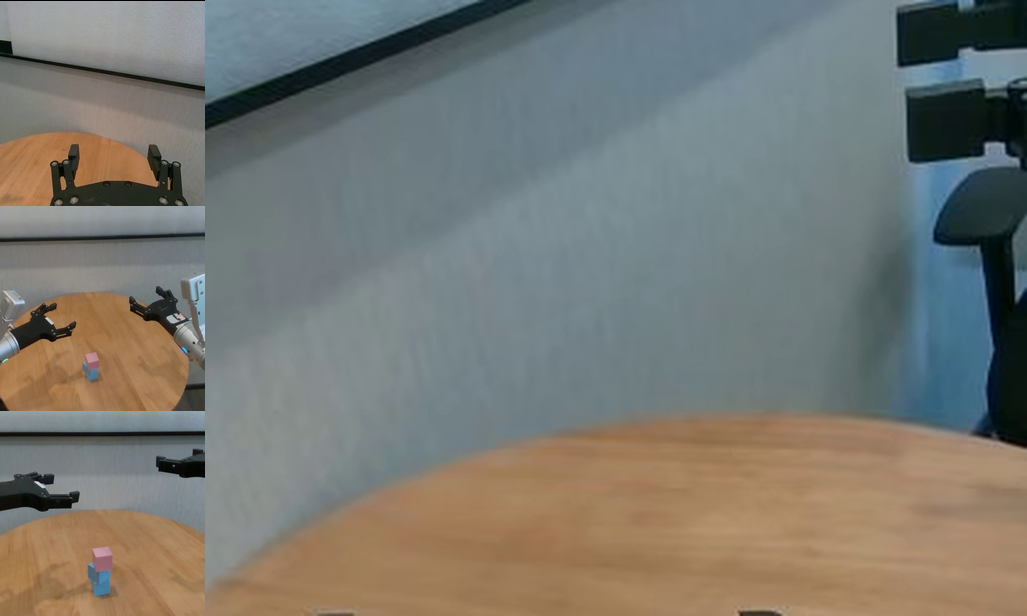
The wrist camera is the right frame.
Could you estimate how far the point at (935, 16) is from the camera? Answer: 328 mm.
what is distance of the point at (896, 487) to the camera Answer: 505 mm.
What distance is the point at (574, 254) from the camera at? Answer: 754 mm.
